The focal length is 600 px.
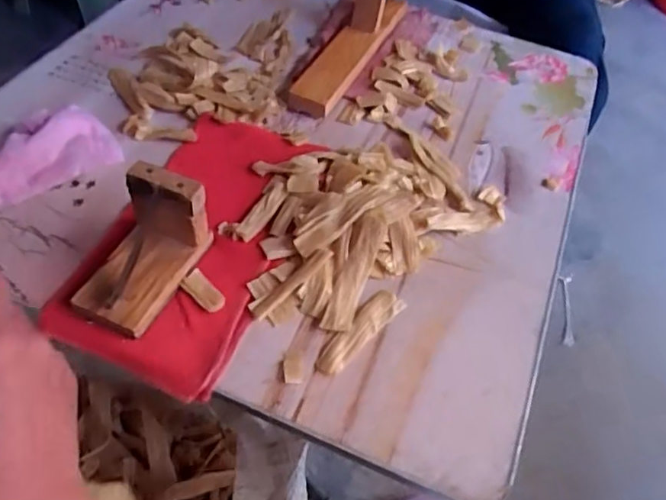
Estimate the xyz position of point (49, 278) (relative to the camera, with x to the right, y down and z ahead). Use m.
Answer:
(-0.234, 0.023, 0.493)

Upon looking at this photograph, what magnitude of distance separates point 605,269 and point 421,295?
80.8 centimetres

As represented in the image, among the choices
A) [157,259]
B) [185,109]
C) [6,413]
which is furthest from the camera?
[185,109]

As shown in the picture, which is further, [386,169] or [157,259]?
[386,169]

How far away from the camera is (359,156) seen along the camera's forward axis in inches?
22.86

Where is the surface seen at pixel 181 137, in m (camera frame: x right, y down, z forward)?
(-0.153, -0.115, 0.598)

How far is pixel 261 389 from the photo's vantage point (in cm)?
45.2

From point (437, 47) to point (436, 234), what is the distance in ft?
1.090

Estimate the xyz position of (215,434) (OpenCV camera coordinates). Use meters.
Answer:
(-0.147, 0.230, 0.759)

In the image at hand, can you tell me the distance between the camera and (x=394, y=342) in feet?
1.591

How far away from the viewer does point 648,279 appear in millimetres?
1174

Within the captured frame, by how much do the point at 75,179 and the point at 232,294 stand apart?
0.202m

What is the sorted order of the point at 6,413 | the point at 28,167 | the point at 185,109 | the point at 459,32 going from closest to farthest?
the point at 6,413 → the point at 28,167 → the point at 185,109 → the point at 459,32

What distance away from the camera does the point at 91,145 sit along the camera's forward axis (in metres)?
0.576

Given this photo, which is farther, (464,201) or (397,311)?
(464,201)

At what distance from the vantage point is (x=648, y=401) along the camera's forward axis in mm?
1002

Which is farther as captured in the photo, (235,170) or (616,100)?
(616,100)

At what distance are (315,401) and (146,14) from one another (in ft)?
1.821

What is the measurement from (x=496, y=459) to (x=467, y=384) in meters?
0.058

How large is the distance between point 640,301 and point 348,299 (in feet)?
2.795

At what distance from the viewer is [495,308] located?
51.3 cm

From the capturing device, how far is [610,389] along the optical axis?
1.005 m

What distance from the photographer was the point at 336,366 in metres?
0.465
